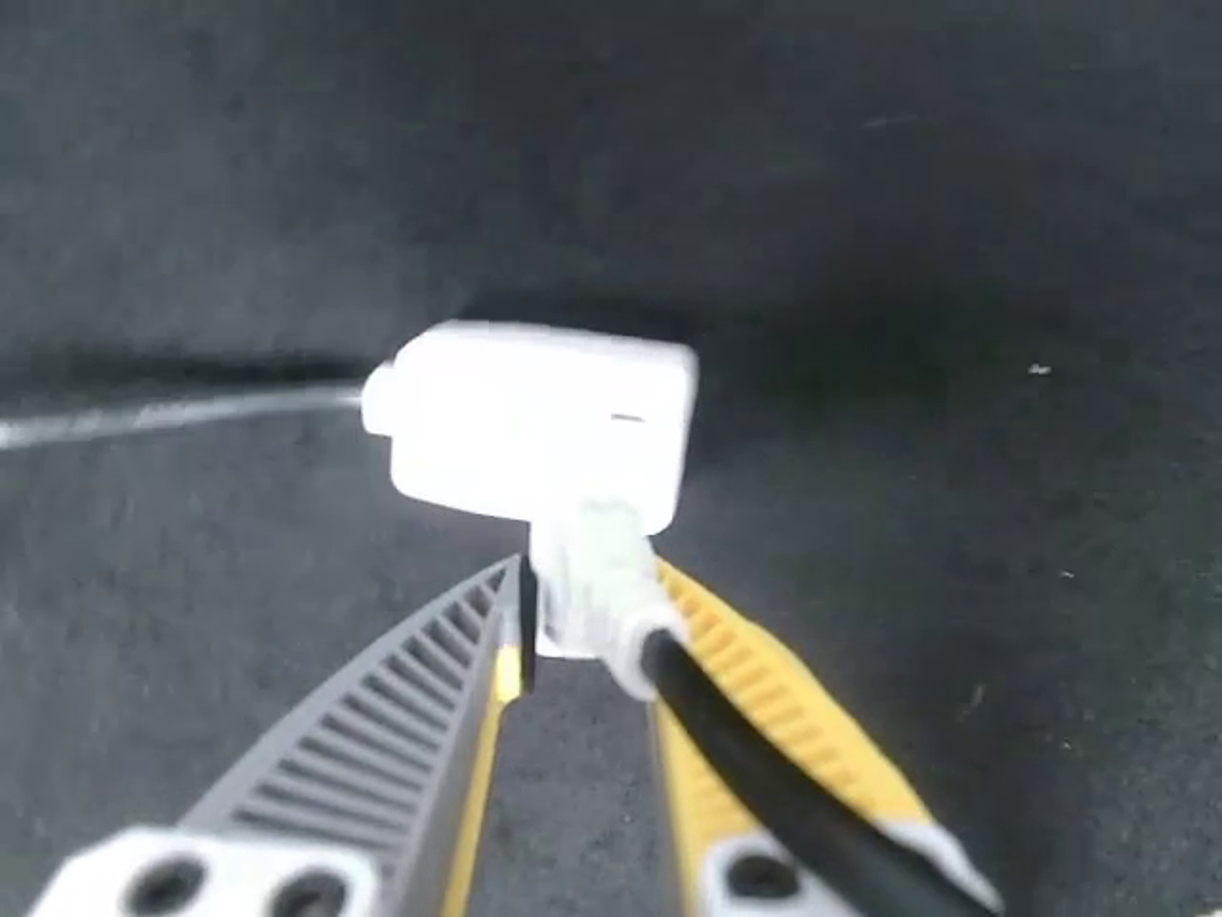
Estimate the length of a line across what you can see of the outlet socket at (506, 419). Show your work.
Actual size ≈ 5.7 cm
Edges: (361, 402), (687, 442)
Size in the image = √((687 - 361)² + (442 - 402)²) = 328 px
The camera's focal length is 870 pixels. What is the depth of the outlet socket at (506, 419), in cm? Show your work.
Depth = focal length × actual size / size in the image = 870 × 5.7 / 328 = 15.1 cm
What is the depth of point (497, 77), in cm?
14.9
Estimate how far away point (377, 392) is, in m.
0.152
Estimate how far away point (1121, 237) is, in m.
0.148
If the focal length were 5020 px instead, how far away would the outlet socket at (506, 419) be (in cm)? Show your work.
Depth = focal length × actual size / size in the image = 5020 × 5.7 / 328 = 87.2 cm
